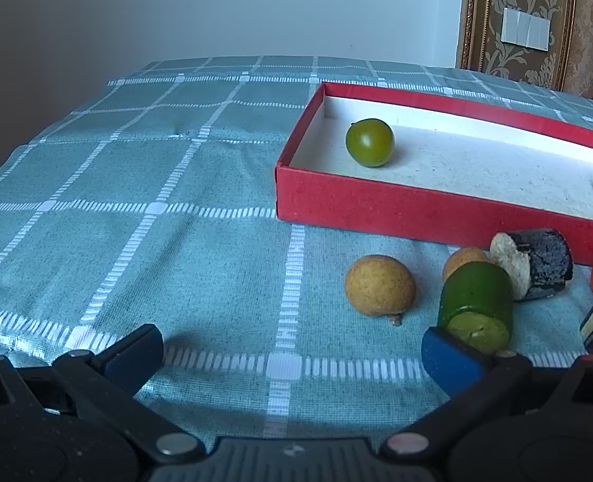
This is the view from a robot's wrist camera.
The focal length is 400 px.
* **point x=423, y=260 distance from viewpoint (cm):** 20.0
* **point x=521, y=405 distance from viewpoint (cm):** 8.4
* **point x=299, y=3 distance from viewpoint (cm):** 73.4
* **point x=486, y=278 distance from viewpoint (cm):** 14.8
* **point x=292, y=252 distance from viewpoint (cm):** 20.6
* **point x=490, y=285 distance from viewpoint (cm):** 14.5
